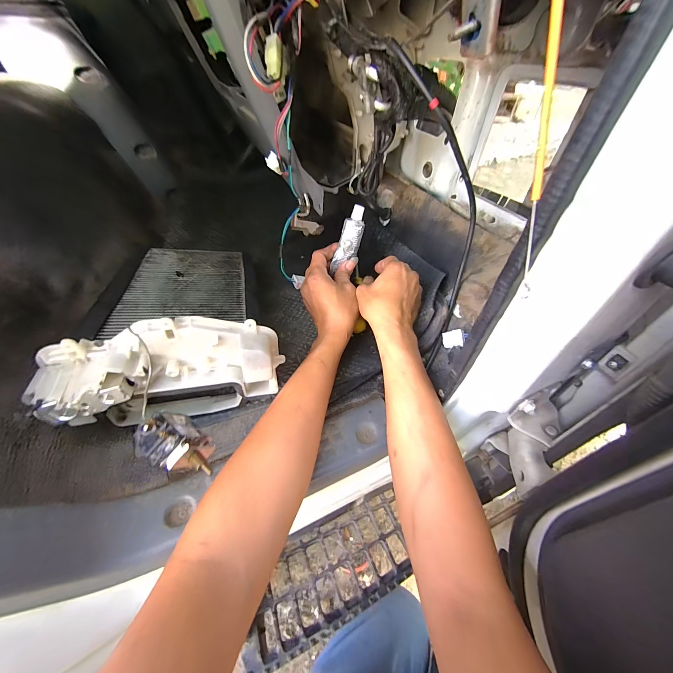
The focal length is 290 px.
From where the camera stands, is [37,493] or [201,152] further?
[201,152]

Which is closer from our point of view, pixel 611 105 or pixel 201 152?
pixel 611 105

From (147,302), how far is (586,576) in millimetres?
522

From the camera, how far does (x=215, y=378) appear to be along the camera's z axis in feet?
1.072

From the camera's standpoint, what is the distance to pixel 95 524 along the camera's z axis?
273mm

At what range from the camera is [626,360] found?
306 millimetres

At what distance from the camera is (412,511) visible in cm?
28.8

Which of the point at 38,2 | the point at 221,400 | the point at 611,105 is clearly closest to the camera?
the point at 611,105

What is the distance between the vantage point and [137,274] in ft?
1.440

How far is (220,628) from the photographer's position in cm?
19.7

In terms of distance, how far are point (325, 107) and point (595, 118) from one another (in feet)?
2.473

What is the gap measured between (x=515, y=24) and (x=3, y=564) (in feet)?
2.484

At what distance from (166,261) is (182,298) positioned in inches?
4.90

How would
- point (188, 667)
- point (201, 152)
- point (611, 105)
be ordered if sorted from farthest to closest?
point (201, 152), point (188, 667), point (611, 105)

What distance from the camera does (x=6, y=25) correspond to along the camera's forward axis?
1.458 feet

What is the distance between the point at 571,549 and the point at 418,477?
124 millimetres

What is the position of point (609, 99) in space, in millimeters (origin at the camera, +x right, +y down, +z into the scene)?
(141, -122, 151)

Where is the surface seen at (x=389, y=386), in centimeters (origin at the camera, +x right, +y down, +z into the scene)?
(6.3, 5.9, 34.5)

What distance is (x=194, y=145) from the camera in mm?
1059

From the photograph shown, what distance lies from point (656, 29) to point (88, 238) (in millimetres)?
649

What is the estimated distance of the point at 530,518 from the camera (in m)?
0.297

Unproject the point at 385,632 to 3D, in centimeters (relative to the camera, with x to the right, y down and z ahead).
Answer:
(8.2, 49.9, 49.4)

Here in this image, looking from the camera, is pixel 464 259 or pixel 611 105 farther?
pixel 464 259
